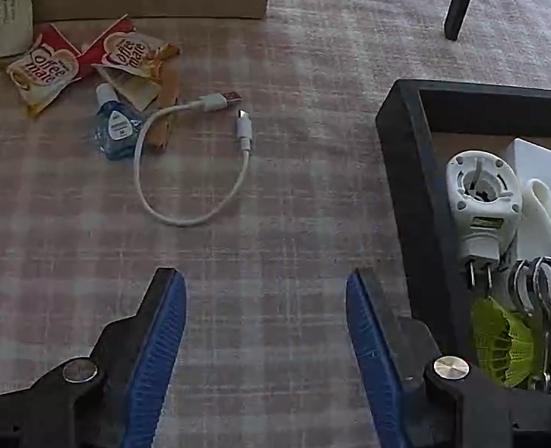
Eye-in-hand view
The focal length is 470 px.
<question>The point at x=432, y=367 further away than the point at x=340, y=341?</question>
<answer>No.</answer>
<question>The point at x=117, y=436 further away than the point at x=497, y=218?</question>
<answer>No.</answer>
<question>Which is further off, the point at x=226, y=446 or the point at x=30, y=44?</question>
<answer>The point at x=30, y=44.</answer>
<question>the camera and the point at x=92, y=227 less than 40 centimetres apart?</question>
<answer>Yes.</answer>
